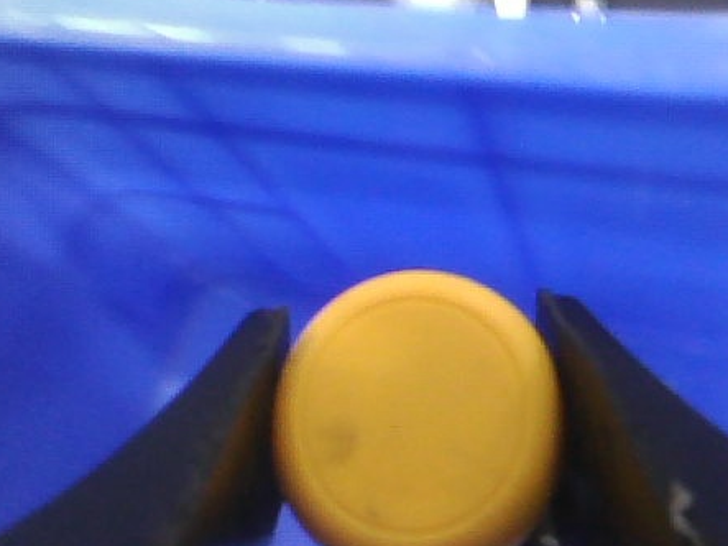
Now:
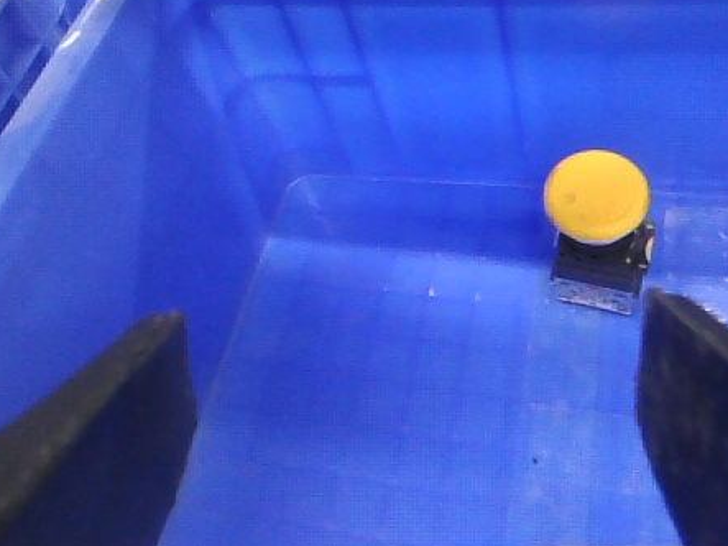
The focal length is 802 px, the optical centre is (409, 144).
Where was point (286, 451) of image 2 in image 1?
out of view
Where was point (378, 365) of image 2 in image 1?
out of view
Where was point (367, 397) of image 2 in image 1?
out of view
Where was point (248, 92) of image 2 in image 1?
[108, 209]
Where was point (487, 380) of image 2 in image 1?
out of view
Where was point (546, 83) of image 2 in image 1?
[577, 253]
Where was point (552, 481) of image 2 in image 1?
out of view
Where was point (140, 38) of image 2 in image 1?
out of view
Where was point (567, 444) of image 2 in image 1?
out of view
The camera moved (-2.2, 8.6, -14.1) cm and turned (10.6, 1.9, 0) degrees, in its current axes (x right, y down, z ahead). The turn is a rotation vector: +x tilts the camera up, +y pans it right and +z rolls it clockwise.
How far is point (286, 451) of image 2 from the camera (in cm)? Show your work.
Match in image 1: out of view, so can't triangulate
Estimated depth ≈ 33.0 cm
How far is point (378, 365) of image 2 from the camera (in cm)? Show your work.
Match in image 1: out of view, so can't triangulate
Estimated depth ≈ 34.7 cm
